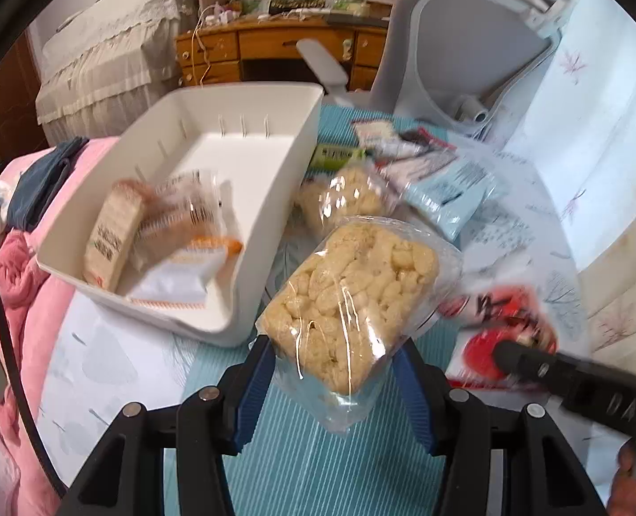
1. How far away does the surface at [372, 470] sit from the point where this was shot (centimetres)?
Close to 15.8cm.
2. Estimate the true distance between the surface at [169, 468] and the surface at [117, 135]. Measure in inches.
approx 69.4in
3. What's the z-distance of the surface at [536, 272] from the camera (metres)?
0.258m, roughly.
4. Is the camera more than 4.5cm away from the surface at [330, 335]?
yes
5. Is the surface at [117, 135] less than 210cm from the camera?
yes
